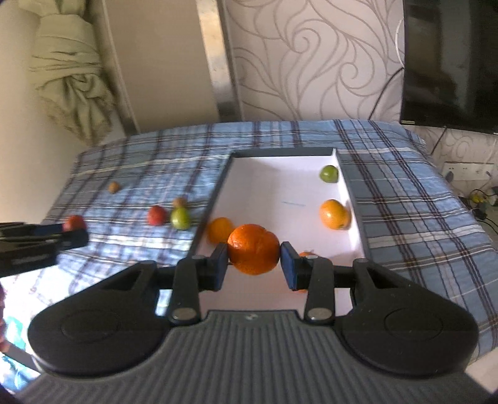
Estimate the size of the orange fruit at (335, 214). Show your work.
Actual span: about 3.6 cm
Opposite edges: (335, 199), (335, 230)
Apparent span = 230 - 199 = 31 px
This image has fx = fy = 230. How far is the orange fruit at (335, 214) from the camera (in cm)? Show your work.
Distance from the camera = focal length * actual span / apparent span = 230 * 3.6 / 31 = 26.7 cm
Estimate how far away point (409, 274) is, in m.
0.193
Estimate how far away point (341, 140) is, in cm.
44.2
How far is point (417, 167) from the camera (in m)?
0.338
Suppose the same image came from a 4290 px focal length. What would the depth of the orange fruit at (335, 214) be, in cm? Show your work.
Distance from the camera = focal length * actual span / apparent span = 4290 * 3.6 / 31 = 498.2 cm
